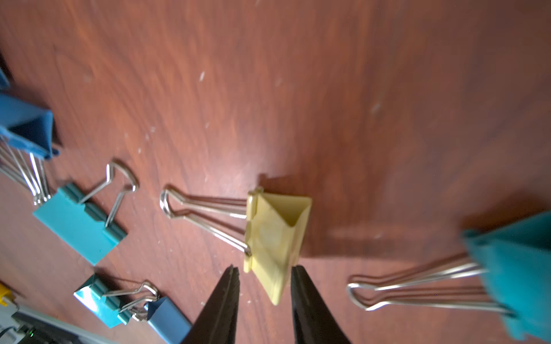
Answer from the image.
**Question:** How far do the fingertips need to slide left or right to match up with the blue clip @ (x=73, y=218)?
**Answer:** left by 13.1 cm

**Question:** Would moving the gripper 8 cm in its pointing direction leave it still before the blue clip @ (x=73, y=218)?
**Answer:** no

**Question:** How much higher or lower than the tool line is the blue clip @ (x=73, y=218), as seen by the wrist camera?
**Answer:** up by 0.2 cm

